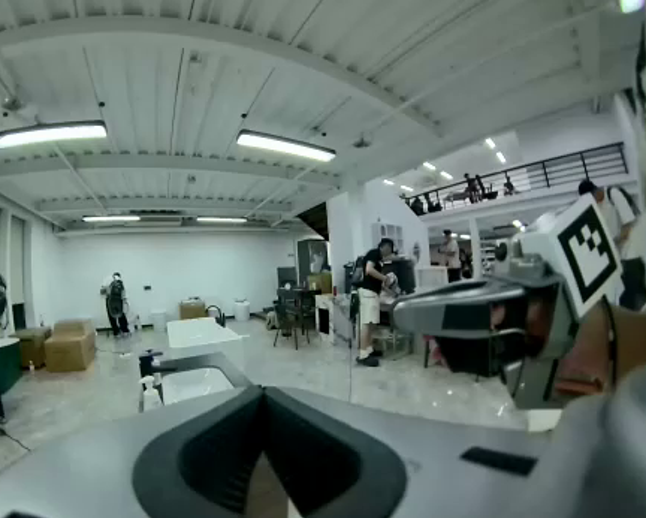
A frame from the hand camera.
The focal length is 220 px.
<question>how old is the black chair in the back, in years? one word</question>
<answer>Unknown</answer>
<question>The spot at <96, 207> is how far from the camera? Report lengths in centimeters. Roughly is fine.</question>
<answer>296</answer>
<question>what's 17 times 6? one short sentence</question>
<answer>17 times 6 is 102.</answer>
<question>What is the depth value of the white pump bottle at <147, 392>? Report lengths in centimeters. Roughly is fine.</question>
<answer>49</answer>
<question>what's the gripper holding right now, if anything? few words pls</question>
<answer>Nothing that I can see</answer>
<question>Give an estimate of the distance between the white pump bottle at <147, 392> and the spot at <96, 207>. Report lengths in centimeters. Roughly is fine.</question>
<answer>478</answer>
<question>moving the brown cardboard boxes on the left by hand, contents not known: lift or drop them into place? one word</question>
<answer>Lift</answer>
